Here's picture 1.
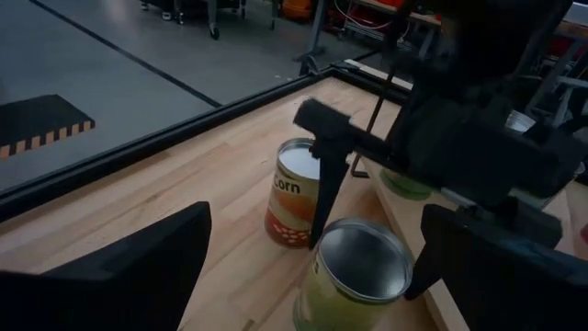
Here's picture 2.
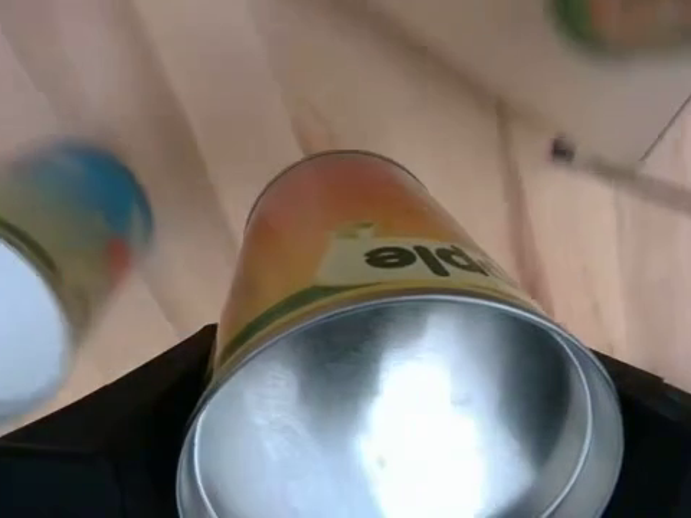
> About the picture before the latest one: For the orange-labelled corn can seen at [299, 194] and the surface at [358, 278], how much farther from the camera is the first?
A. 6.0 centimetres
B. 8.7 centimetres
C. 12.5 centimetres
B. 8.7 centimetres
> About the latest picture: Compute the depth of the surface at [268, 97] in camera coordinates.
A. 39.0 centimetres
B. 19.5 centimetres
B. 19.5 centimetres
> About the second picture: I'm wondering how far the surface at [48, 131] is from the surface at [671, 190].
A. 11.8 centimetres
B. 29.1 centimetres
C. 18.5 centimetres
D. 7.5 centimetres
B. 29.1 centimetres
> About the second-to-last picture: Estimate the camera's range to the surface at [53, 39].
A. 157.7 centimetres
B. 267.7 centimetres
B. 267.7 centimetres
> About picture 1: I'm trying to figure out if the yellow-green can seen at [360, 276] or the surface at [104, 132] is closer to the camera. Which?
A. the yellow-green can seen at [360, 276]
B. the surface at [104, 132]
A. the yellow-green can seen at [360, 276]
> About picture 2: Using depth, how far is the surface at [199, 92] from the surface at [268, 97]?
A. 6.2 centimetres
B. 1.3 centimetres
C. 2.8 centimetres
C. 2.8 centimetres
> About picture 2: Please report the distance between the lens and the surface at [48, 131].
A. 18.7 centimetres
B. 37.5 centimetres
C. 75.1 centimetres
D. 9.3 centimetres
A. 18.7 centimetres
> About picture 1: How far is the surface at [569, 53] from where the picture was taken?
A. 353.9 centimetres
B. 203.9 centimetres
B. 203.9 centimetres
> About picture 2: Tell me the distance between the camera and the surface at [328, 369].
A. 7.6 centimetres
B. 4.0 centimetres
A. 7.6 centimetres
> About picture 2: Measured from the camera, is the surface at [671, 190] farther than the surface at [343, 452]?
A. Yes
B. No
A. Yes
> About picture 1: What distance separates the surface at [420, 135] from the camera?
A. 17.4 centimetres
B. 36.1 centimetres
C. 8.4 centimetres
A. 17.4 centimetres
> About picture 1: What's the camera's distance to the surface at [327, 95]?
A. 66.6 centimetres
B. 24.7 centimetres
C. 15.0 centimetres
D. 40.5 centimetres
A. 66.6 centimetres
